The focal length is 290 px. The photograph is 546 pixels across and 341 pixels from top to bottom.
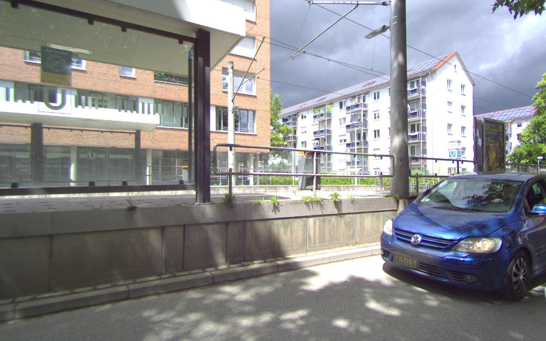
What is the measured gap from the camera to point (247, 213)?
4.55 m

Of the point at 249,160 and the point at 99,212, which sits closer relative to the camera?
the point at 99,212

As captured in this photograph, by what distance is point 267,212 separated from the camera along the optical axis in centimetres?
472

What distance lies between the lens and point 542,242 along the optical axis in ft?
13.3

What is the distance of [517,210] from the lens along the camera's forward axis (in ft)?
13.5

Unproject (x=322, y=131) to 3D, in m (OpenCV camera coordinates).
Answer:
(8.53, -6.52, 49.91)

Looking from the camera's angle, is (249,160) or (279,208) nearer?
(279,208)

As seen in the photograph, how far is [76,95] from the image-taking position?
356 cm

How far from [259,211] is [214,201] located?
752mm

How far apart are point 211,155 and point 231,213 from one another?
879mm

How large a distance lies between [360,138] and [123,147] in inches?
1672

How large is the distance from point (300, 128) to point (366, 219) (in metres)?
53.0

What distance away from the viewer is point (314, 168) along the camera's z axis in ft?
17.8

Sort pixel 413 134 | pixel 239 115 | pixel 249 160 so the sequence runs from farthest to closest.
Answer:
1. pixel 413 134
2. pixel 239 115
3. pixel 249 160

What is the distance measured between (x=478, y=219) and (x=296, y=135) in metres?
55.3

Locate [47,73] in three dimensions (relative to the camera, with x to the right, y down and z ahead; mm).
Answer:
(-2619, -1086, 3433)

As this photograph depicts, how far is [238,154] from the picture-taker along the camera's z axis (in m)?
23.3

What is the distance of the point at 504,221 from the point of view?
12.9 ft

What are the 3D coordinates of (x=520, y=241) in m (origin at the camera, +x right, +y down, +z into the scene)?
(3.27, 0.91, 3.79)

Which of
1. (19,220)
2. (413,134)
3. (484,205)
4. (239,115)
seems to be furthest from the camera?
(413,134)

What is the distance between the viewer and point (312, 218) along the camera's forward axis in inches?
202

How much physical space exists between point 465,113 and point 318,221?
1762 inches

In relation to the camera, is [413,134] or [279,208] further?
[413,134]
